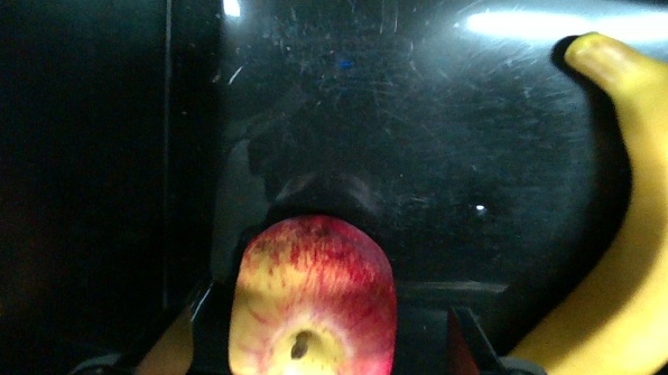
Distance from the claw tips to the apple is estimated at 2.0 cm.
Aligning the TCP with the banana at [632, 312] requires a shift to the right.
The banana at [632, 312] appears at a camera distance of 17.6 cm.
